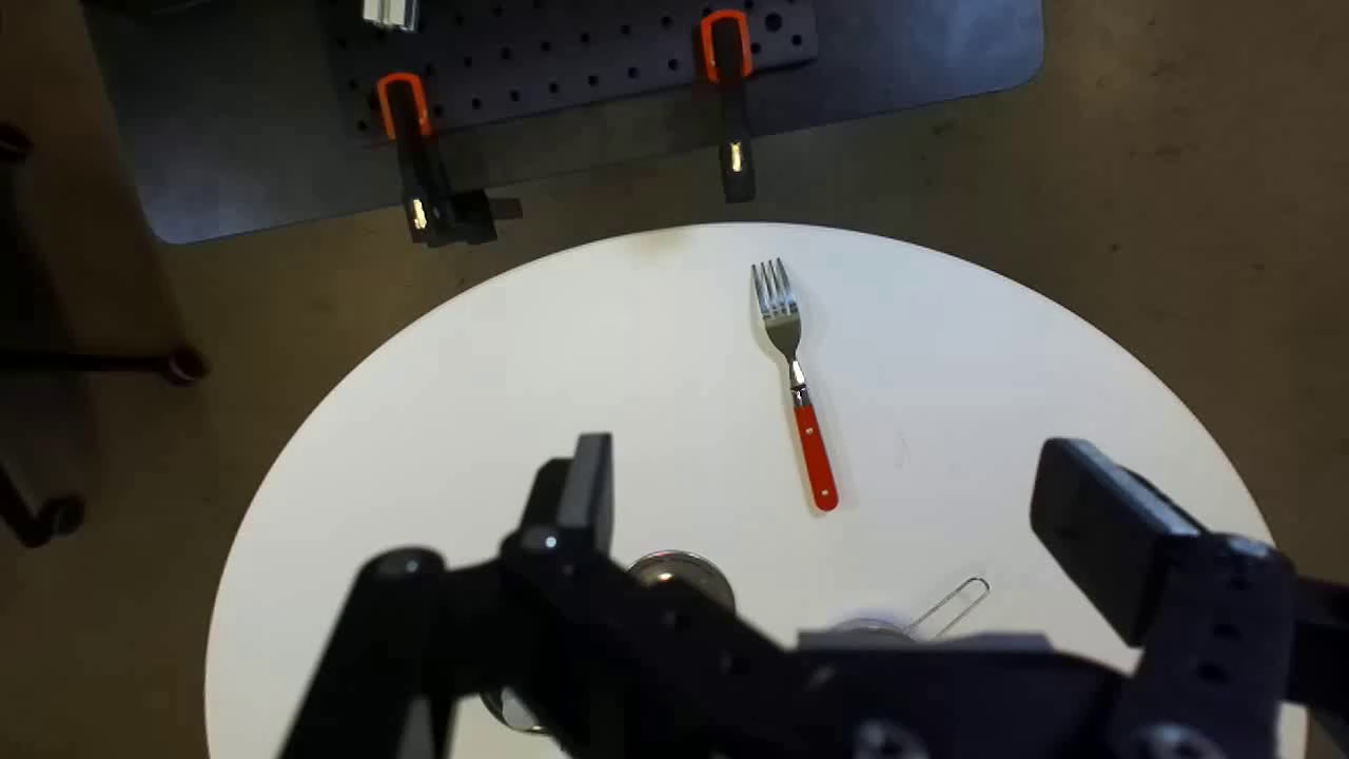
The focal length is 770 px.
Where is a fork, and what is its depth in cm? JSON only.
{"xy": [780, 312], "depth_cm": 55.1}
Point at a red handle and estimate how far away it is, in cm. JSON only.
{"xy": [813, 441], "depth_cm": 57.2}
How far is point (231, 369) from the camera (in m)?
1.430
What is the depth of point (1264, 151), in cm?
123.1
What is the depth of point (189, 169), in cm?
53.5
